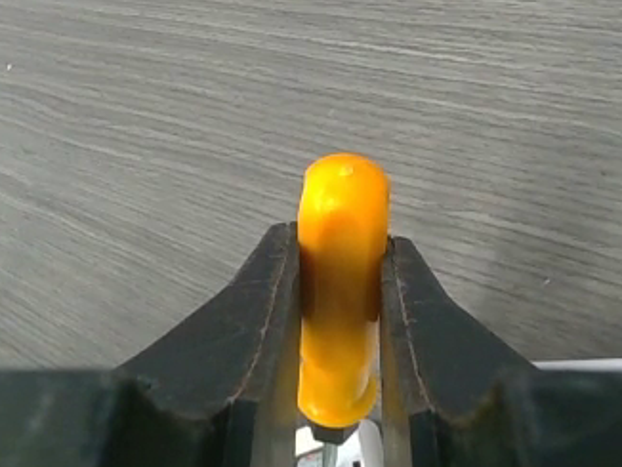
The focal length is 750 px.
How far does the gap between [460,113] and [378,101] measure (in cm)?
3.3

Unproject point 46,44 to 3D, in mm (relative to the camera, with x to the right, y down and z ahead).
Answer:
(-139, -100, 395)

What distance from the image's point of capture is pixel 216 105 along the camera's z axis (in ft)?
1.027

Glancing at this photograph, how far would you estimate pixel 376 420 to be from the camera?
0.236 metres

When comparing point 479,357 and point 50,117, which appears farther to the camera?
point 50,117

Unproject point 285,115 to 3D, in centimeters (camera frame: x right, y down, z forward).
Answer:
(-1.0, -4.6, 29.0)

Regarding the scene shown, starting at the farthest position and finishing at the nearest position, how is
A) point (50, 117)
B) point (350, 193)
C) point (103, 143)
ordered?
point (50, 117) > point (103, 143) > point (350, 193)

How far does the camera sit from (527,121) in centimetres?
23.4

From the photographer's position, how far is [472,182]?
0.787 feet

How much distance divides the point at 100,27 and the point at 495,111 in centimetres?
22.0

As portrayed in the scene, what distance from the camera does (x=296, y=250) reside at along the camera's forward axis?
130mm

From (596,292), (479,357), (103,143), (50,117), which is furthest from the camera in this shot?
(50,117)

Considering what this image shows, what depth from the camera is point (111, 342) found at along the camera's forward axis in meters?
0.315

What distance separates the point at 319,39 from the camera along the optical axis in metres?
0.290

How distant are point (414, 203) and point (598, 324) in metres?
0.072

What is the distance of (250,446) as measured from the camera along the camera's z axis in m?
0.068

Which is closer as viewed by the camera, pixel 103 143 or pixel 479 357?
pixel 479 357

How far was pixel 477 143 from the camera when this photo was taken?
0.793ft

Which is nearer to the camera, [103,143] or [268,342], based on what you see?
[268,342]

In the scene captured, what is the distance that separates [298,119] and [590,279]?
0.415 feet

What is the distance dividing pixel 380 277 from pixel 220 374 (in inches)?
2.10

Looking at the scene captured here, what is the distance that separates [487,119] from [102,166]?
0.605ft

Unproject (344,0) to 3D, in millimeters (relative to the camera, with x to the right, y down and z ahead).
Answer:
(13, -92, 287)
